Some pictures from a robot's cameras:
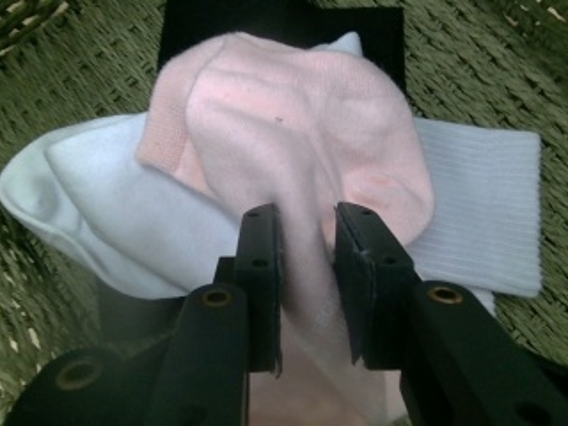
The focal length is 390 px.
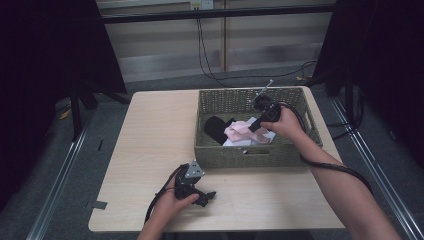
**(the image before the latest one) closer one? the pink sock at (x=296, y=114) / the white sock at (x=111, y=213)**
the pink sock

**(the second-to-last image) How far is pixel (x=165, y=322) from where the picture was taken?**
approx. 6.7 in

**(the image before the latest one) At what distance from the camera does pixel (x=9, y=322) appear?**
approx. 5.4 in

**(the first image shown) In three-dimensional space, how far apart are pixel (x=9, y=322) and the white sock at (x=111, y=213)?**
approx. 2.1 in

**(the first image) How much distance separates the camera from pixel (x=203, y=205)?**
approx. 6.0 in

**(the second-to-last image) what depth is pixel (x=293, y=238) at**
approx. 4.2 in

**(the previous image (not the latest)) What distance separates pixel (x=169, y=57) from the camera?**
approx. 7.6 in

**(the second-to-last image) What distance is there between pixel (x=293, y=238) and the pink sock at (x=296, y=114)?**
approx. 1.6 in

